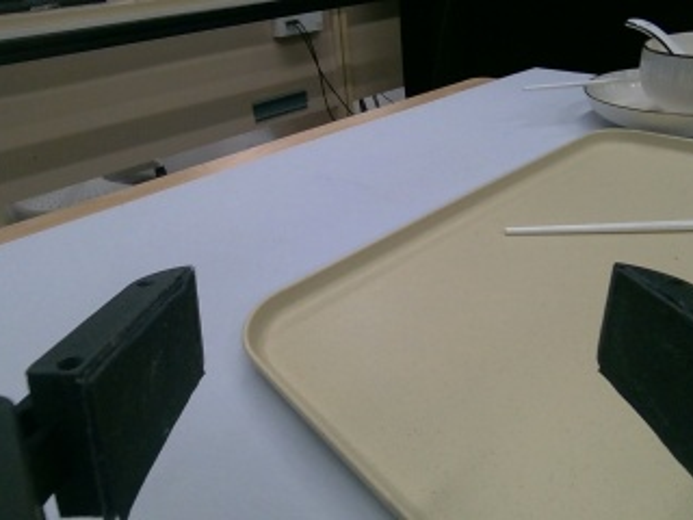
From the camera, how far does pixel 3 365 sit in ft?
0.792

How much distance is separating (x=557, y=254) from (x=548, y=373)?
9.7 centimetres

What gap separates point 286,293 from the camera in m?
0.251

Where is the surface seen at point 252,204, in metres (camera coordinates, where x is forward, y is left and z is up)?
(0.376, 0.075, 0.044)

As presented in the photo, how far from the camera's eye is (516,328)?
0.223 metres

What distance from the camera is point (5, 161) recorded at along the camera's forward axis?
45.61 inches

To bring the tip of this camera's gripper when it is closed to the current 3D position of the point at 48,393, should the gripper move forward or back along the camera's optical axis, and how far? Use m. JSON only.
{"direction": "back", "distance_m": 0.054}

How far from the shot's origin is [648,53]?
0.389 meters

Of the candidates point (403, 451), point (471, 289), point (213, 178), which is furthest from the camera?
point (213, 178)

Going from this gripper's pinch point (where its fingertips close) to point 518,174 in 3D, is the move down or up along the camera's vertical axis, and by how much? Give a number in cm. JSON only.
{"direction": "up", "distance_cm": 7.2}

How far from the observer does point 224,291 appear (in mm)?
278

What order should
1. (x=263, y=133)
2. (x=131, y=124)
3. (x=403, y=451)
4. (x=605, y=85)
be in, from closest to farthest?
(x=403, y=451) < (x=605, y=85) < (x=131, y=124) < (x=263, y=133)

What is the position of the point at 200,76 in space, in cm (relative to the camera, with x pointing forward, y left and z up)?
(134.8, 42.0, 52.6)

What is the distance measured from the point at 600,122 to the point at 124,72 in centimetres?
119.6

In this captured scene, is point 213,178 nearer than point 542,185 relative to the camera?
No

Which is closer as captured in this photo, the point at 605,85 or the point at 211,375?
the point at 211,375

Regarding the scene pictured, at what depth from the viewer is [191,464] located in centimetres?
18.1

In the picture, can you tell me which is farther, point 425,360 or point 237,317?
point 237,317

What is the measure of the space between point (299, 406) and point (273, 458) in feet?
0.070

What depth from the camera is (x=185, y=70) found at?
4.329 feet

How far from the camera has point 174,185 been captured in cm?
46.0

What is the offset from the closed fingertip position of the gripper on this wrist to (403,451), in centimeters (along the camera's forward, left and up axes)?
(6.1, -1.1, -6.4)

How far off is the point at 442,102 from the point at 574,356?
1.424 feet

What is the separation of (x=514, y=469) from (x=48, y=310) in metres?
0.267

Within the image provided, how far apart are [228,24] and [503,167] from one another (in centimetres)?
105.1

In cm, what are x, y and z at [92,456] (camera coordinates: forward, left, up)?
(6.1, 3.3, -2.6)

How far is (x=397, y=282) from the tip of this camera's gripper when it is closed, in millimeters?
152
